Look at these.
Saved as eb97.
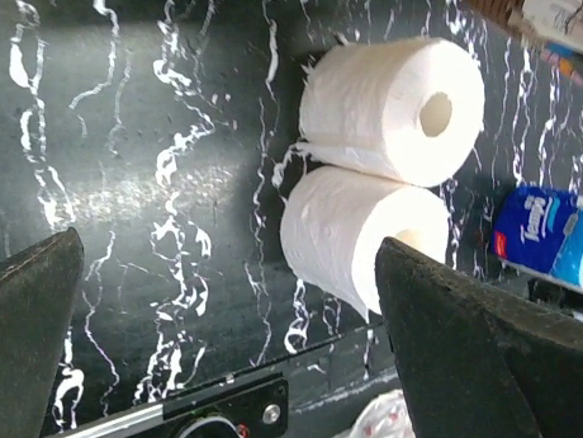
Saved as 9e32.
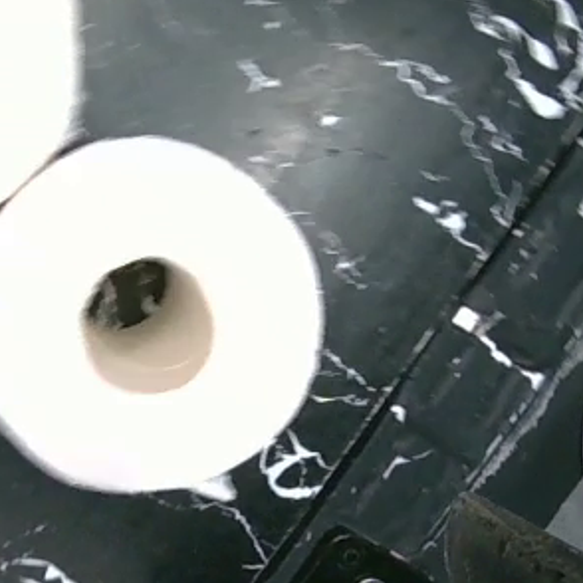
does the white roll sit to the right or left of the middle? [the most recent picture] Left.
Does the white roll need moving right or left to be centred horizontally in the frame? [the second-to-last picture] Left.
